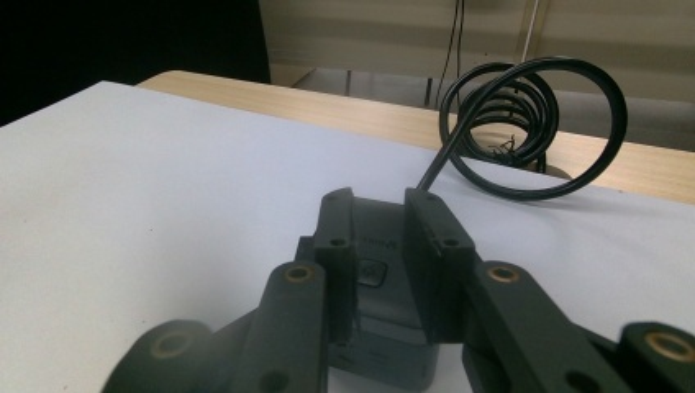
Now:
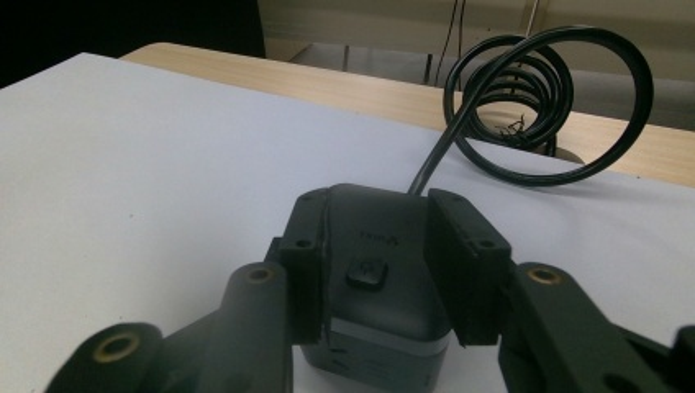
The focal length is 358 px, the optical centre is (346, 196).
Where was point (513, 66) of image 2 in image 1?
[503, 90]
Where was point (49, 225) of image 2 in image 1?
[76, 239]
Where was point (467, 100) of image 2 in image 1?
[461, 121]
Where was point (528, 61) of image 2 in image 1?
[517, 86]
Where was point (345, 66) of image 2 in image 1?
[347, 91]
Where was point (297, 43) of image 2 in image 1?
[301, 68]
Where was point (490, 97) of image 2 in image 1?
[484, 119]
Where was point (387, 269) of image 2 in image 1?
[387, 269]
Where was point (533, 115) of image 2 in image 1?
[523, 135]
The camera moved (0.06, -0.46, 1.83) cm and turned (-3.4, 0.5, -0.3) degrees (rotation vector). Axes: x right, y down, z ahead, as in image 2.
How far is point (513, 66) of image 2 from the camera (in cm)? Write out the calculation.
In image 1: (503, 90)
Lens distortion: small
With the camera's turn undone = (503, 90) rotated by (3.4, -0.5, 0.3) degrees = (503, 68)
Parallax in x = 503 − 513 = -10 px
Pixels from centre = 503 − 346 = 157 px
Depth = (focal length × move right − pixels from centre × move ahead) ÷ parallax = (358 × 0.06 − 157 × 1.83) ÷ (-10) = (21.48 − 287.31) ÷ (-10) = -265.83 ÷ (-10) = 26.6 cm
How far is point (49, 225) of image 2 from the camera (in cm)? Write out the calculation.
In image 1: (76, 239)
Lens distortion: small
With the camera's turn undone = (76, 239) rotated by (3.4, -0.5, 0.3) degrees = (72, 216)
Parallax in x = 72 − 49 = 23 px
Pixels from centre = 72 − 346 = -274 px
Depth = (focal length × move right − pixels from centre × move ahead) ÷ parallax = (358 × 0.06 − (-274) × 1.83) ÷ 23 = (21.48 − (-501.42)) ÷ 23 = 522.9 ÷ 23 = 22.7 cm
